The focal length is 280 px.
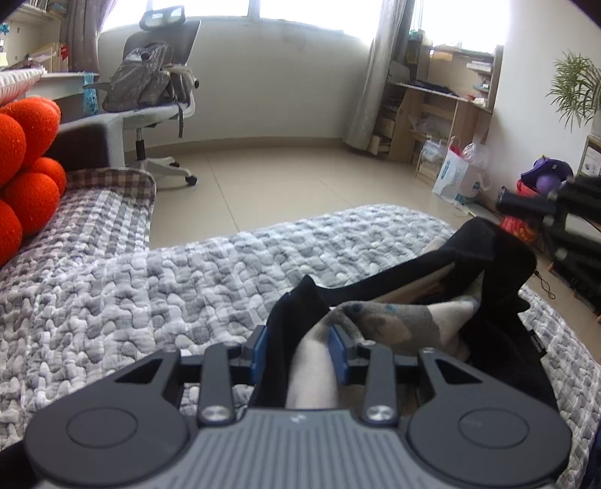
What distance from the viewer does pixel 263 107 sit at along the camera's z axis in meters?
1.99

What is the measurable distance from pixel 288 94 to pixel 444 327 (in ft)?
7.66

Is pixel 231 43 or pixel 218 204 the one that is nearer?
pixel 218 204

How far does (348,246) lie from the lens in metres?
0.35

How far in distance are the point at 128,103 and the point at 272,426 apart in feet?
5.00

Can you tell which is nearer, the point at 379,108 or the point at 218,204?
the point at 218,204

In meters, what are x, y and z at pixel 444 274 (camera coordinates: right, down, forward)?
(0.103, 0.007, 0.177)

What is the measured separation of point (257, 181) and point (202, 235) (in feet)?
2.10

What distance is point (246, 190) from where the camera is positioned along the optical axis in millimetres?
1461

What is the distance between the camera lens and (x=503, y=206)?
0.16 m

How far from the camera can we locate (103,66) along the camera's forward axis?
121.5cm

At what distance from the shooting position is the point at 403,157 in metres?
2.30

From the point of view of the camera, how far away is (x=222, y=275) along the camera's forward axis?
0.28 m

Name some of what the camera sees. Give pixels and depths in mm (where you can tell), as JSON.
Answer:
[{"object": "plant", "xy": [575, 90]}, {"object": "black hem", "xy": [383, 284]}, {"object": "paper bag", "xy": [455, 177], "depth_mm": 1590}, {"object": "orange ball cushion", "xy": [26, 162]}, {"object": "grey quilted bed cover", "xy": [188, 282], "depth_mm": 266}, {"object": "backpack", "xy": [158, 87], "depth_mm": 1078}]

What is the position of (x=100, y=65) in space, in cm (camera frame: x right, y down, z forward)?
(-137.0, -138.0, 119.4)

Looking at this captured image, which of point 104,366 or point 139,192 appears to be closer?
point 104,366

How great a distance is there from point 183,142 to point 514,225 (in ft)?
7.80

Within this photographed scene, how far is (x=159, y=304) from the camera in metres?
0.24
